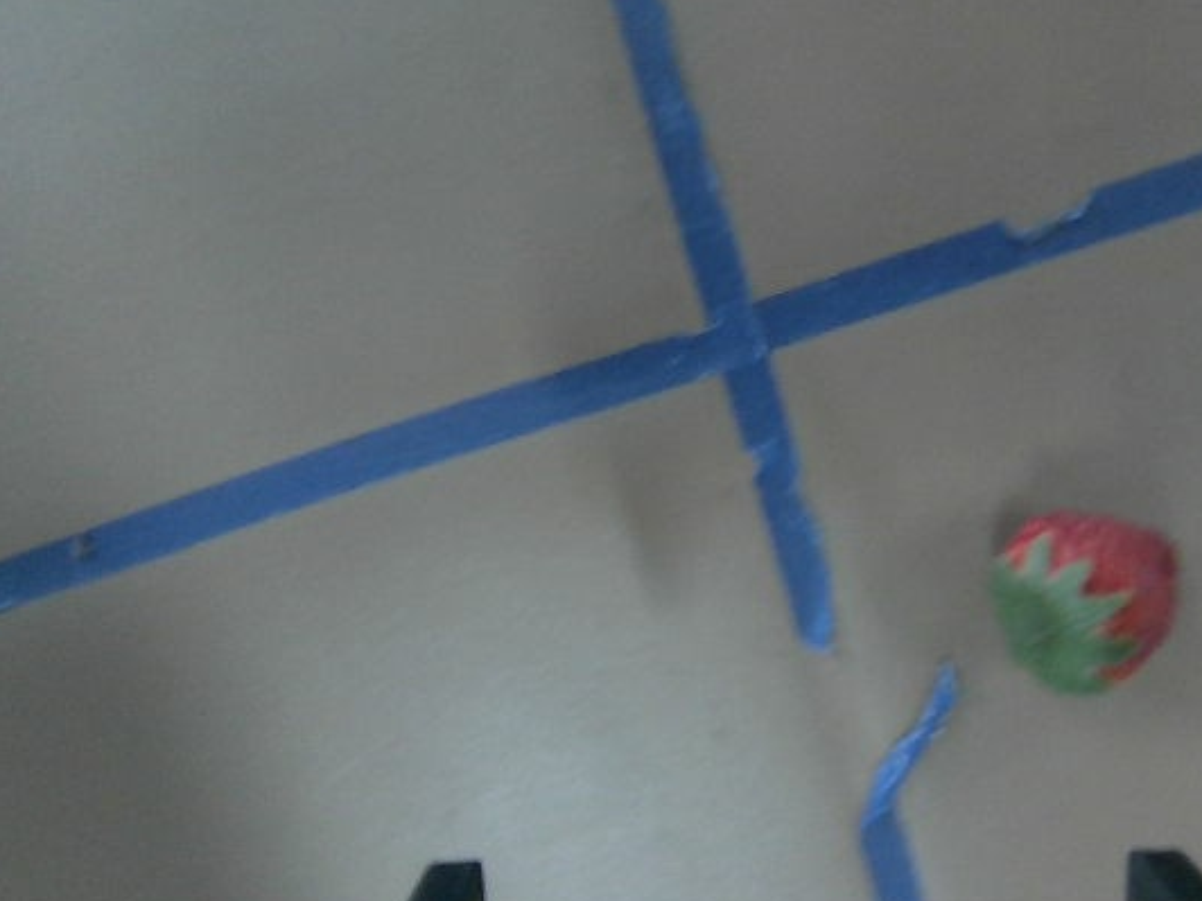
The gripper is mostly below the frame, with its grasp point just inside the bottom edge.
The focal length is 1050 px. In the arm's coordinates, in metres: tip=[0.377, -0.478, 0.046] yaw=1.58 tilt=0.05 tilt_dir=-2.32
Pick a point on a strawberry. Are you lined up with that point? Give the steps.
Strawberry: at (1085, 583)
Spot straight below the gripper: (792, 771)
Gap right in the image ≈ 0.048 m
Gap up in the image ≈ 0.042 m
Image right, in the arm's axes = (cos(yaw), sin(yaw)) = (cos(1.58), sin(1.58)) = (-0.009, 1.000)
Image up, in the arm's axes = (-sin(yaw), cos(yaw)) = (-1.000, -0.009)
Move = gap right × image right + gap up × image up = 0.048 × (-0.009, 1.000) + 0.042 × (-1.000, -0.009) = (-0.042, 0.048) m
Goal = tip + move = (0.377, -0.478) + (-0.042, 0.048) = (0.335, -0.430) m
Distance to move = √((-0.042)² + 0.048²) = 0.064 m
Lined up (within 0.02 m)? 0.064 ≥ 0.02, so no
